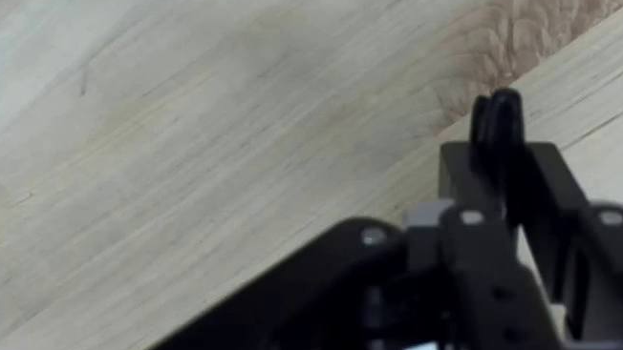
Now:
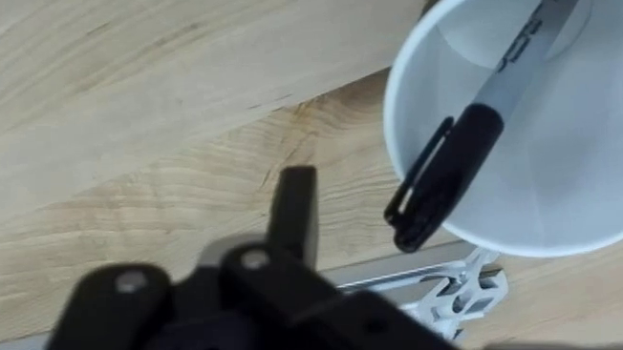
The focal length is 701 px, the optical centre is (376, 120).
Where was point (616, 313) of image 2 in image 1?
out of view
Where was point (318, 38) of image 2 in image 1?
out of view
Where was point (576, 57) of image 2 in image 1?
out of view
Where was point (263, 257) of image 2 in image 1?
on the gripper
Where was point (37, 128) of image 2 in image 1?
out of view
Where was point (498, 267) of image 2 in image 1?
out of view
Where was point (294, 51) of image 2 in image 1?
out of view
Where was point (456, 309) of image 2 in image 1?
out of view
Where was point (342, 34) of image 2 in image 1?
out of view
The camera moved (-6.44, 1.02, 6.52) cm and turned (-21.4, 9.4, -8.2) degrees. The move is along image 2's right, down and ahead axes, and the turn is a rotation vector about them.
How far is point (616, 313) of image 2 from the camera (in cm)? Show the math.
In image 1: out of view, so can't triangulate
Depth by eye ≈ 35.5 cm
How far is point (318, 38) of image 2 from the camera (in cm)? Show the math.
In image 1: out of view, so can't triangulate
Depth by eye ≈ 29.0 cm
